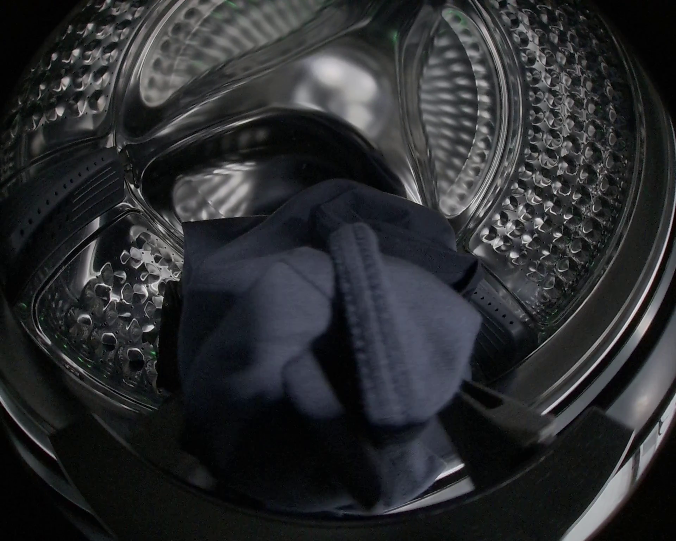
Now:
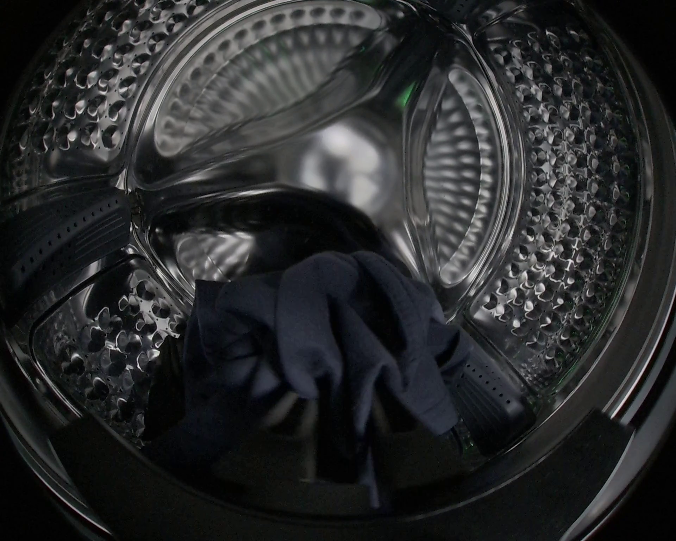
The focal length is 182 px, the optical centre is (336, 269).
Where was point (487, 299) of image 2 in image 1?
[486, 231]
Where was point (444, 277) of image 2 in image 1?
[443, 209]
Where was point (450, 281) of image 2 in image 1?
[449, 213]
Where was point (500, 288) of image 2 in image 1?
[500, 221]
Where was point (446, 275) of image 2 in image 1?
[446, 208]
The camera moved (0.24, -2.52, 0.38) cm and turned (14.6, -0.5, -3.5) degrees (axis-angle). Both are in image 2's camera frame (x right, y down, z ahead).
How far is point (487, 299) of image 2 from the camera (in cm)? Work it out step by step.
Match in image 1: (486, 231)
Lens distortion: too large to triangulate
Estimated depth ≈ 20.8 cm
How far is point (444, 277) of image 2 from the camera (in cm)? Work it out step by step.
Match in image 1: (443, 209)
Lens distortion: too large to triangulate
Estimated depth ≈ 22.5 cm
